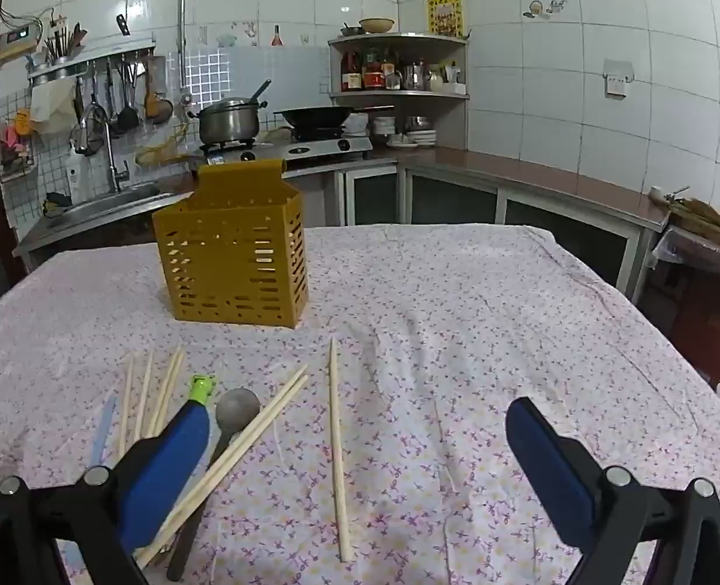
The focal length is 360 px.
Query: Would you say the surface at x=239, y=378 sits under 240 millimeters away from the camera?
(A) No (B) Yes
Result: A
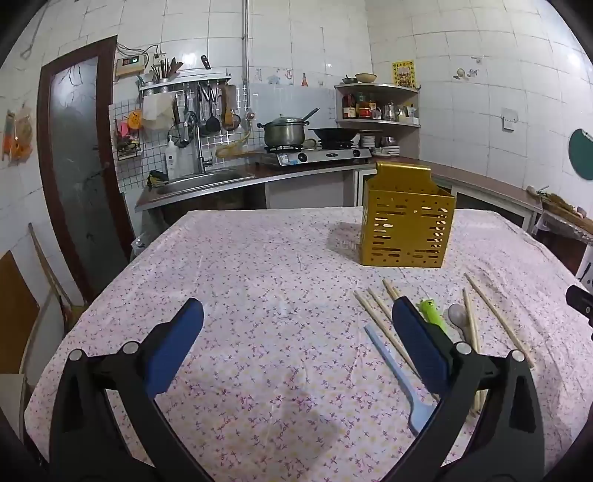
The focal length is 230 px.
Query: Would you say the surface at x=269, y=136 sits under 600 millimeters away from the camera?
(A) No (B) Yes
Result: A
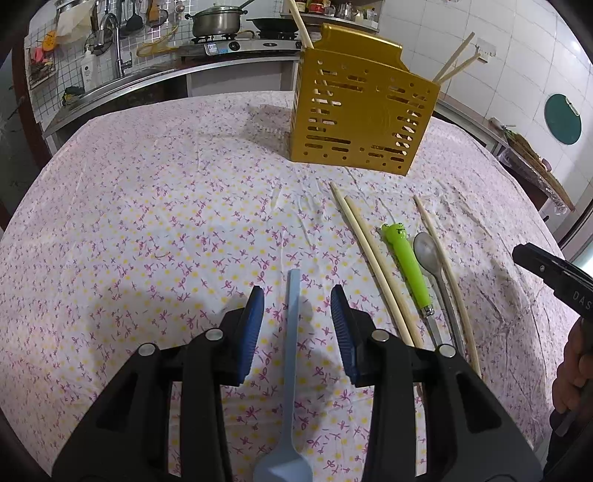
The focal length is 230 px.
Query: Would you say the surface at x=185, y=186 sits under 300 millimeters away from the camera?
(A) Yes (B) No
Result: A
